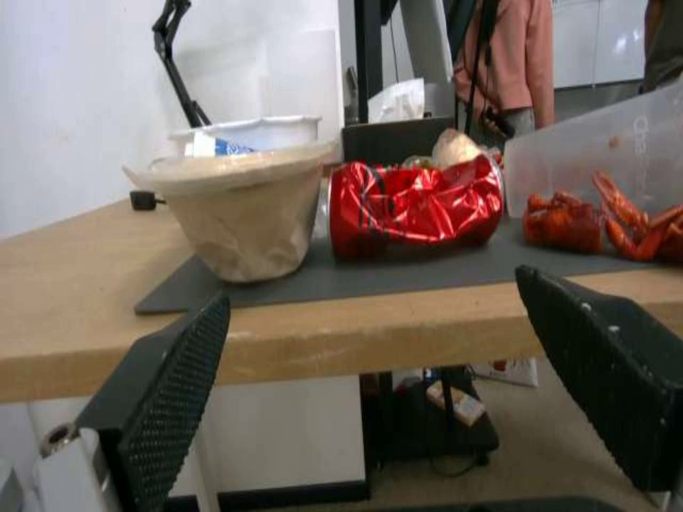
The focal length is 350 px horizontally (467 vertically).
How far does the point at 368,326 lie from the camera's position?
0.605 ft

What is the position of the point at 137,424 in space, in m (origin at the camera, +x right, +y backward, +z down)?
(-0.042, -0.069, 0.025)

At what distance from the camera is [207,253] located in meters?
0.223

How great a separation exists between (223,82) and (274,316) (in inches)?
27.09

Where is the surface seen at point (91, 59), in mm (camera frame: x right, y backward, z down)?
(-557, -754, -333)

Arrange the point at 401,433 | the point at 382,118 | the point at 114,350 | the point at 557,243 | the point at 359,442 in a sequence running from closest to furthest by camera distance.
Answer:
the point at 114,350, the point at 557,243, the point at 382,118, the point at 359,442, the point at 401,433

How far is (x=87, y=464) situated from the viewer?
0.060 metres

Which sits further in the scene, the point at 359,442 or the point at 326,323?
the point at 359,442

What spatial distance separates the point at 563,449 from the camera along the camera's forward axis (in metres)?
1.105

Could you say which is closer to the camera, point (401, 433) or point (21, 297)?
point (21, 297)

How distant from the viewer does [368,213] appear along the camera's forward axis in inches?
9.63

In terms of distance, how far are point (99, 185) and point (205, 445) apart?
570 millimetres

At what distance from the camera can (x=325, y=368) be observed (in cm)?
18.6

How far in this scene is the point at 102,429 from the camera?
66 millimetres

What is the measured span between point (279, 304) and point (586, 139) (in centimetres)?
25.5

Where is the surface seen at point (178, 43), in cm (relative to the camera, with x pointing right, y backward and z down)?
(-36.0, -74.9, -35.5)

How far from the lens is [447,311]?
18.9 centimetres

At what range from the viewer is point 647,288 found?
0.187 metres

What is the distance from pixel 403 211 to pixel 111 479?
220 millimetres

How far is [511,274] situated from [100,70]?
90.1 cm

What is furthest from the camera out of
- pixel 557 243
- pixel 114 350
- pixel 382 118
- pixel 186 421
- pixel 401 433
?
pixel 401 433

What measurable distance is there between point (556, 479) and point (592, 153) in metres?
1.017

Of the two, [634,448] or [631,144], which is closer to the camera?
[634,448]
